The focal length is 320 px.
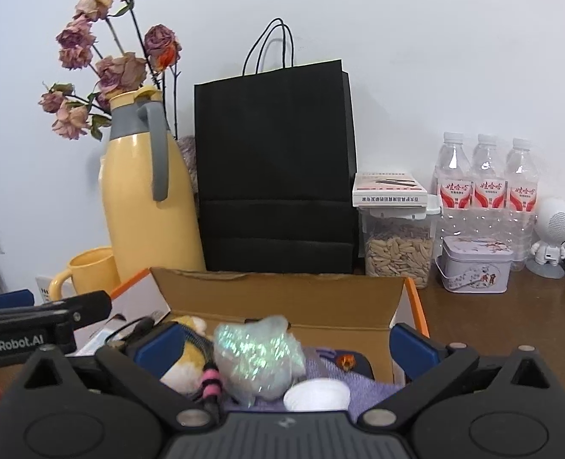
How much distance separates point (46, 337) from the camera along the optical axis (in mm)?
117

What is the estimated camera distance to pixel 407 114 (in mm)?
480

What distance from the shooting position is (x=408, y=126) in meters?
0.48

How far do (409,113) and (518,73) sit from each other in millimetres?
229

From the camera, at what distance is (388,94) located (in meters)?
0.48

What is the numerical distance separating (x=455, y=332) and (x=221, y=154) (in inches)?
16.60

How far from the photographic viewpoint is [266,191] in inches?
18.93

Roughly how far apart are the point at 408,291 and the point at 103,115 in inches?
22.11

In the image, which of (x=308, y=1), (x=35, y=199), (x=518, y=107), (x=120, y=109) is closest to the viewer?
(x=120, y=109)

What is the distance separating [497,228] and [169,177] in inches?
19.76

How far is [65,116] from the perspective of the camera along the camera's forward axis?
1.373 ft

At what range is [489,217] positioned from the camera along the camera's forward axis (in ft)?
1.42

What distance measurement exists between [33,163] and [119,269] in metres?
0.79

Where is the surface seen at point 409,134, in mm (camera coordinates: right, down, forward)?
(213, -163, 489)

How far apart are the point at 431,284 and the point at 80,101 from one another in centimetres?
66.0

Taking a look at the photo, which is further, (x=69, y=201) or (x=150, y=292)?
(x=69, y=201)

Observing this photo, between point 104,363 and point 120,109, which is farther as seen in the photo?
point 120,109

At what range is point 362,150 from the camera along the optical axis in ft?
1.72

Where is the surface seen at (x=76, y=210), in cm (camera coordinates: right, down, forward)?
(-61.2, -6.7, 79.7)

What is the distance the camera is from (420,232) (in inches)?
15.84

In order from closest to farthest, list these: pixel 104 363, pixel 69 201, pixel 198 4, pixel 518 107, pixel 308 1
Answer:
pixel 104 363
pixel 518 107
pixel 308 1
pixel 198 4
pixel 69 201

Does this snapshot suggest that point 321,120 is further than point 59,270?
No

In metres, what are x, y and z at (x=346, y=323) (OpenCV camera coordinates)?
(0.074, 0.107, 0.348)
